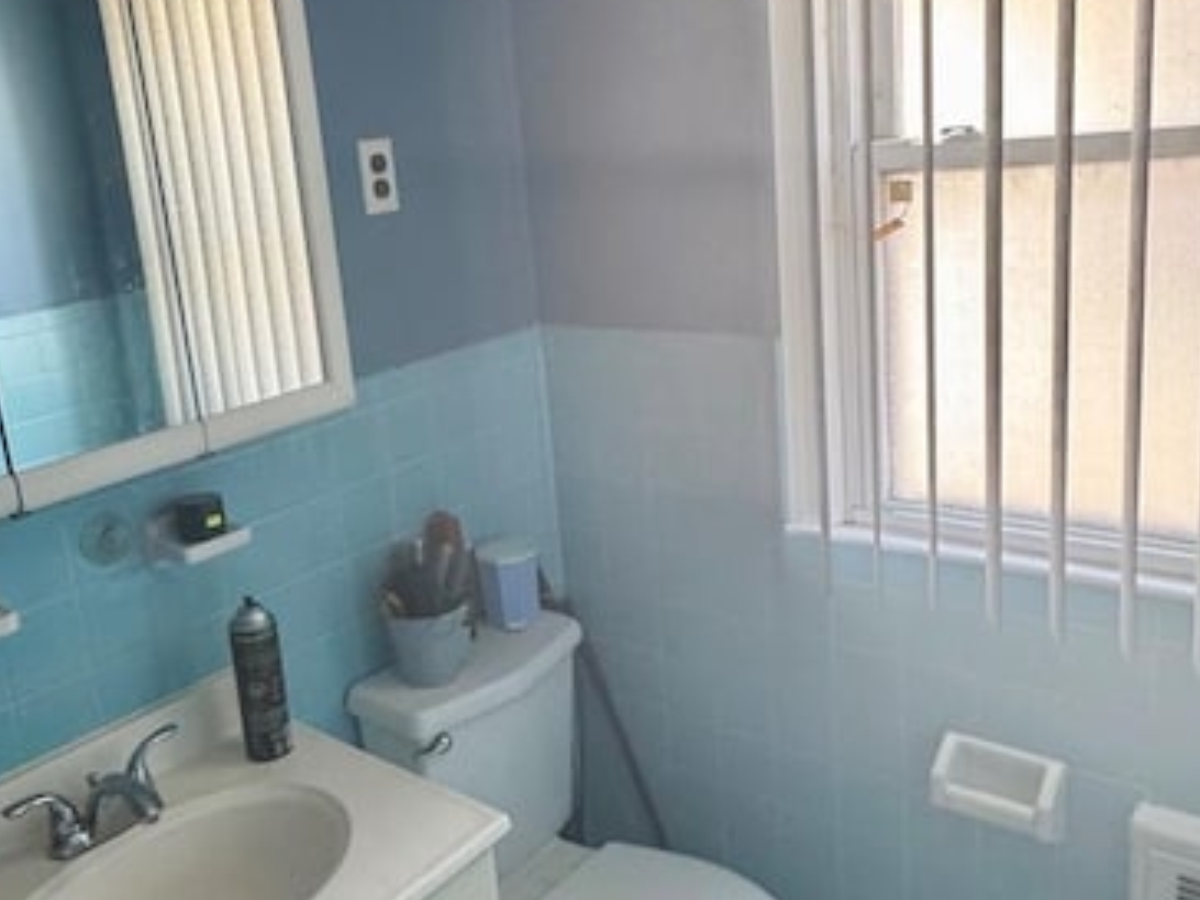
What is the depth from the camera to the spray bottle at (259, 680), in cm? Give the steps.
Edge pixels: (249, 596), (269, 764)
True size across the view ≈ 23.1 cm
Size in pixels = √((269 - 249)² + (764 - 596)²) = 169 px
Focal length ≈ 1100 px
Distance from the camera = focal length × true size / size in pixels = 1100 × 23.1 / 169 = 150.4 cm
